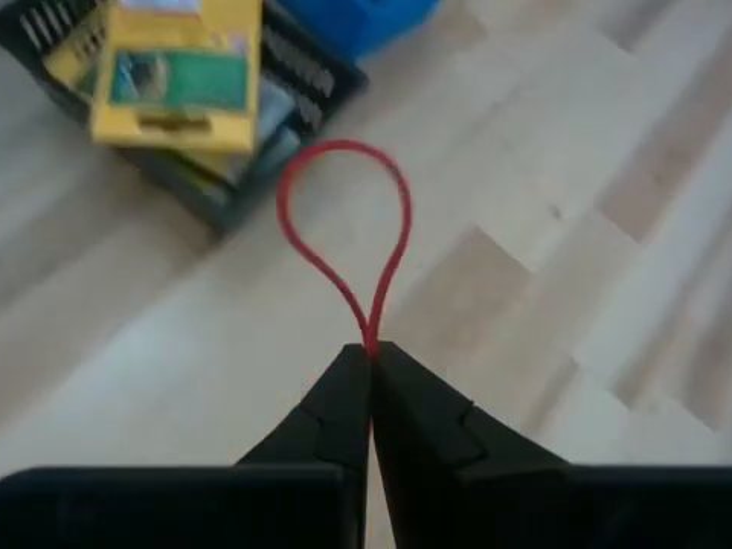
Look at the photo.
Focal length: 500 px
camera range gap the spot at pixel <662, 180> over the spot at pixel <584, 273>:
2 in.
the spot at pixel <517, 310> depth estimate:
11 in.
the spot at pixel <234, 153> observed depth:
9 in.
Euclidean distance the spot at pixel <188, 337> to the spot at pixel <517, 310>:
7 in.
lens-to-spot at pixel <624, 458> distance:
11 in.
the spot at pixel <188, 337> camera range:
9 in.
